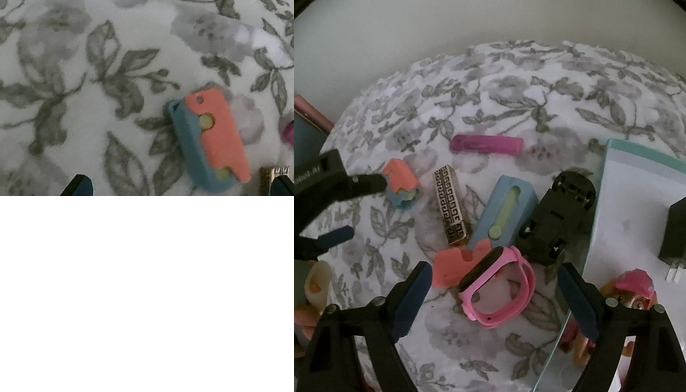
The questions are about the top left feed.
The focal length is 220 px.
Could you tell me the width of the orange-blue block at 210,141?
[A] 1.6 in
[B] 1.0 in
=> A
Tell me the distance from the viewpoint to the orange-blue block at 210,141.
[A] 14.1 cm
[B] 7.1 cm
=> A
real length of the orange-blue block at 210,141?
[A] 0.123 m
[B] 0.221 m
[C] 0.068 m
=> C
